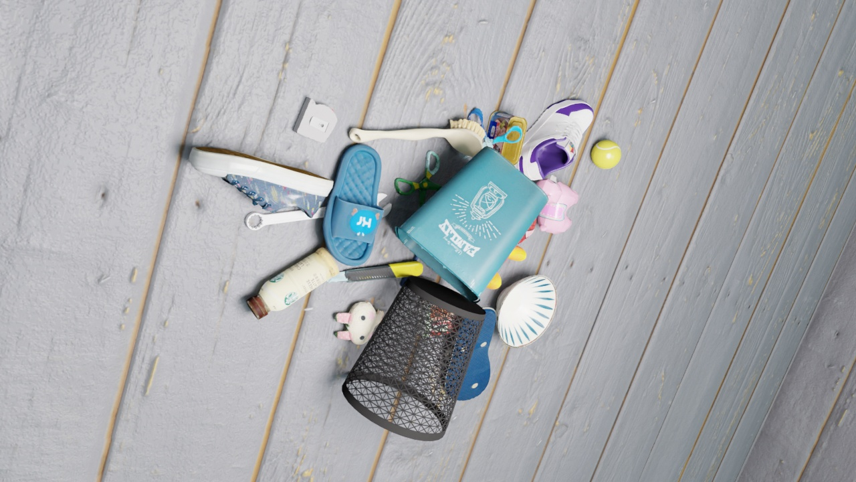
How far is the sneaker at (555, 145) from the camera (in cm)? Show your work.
Edges: (571, 99), (533, 180)
Physical size across the view ~ 18.4 cm
Apparent size = sqrt((571 - 533)**2 + (180 - 99)**2) = 89 px
Focal length ~ 610 px
Distance from the camera = focal length * physical size / apparent size = 610 * 18.4 / 89 = 126.1 cm
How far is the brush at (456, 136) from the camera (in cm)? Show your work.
Edges: (349, 129), (485, 146)
Physical size across the view ~ 24.8 cm
Apparent size = sqrt((485 - 349)**2 + (146 - 129)**2) = 137 px
Distance from the camera = focal length * physical size / apparent size = 610 * 24.8 / 137 = 110.4 cm
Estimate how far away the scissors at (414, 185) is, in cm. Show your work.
Edges: (397, 193), (439, 157)
Physical size across the view ~ 10.6 cm
Apparent size = sqrt((439 - 397)**2 + (193 - 157)**2) = 55 px
Distance from the camera = focal length * physical size / apparent size = 610 * 10.6 / 55 = 117.6 cm
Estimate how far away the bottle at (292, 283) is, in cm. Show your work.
Edges: (251, 310), (333, 257)
Physical size across the view ~ 16.9 cm
Apparent size = sqrt((333 - 251)**2 + (310 - 257)**2) = 98 px
Distance from the camera = focal length * physical size / apparent size = 610 * 16.9 / 98 = 105.2 cm
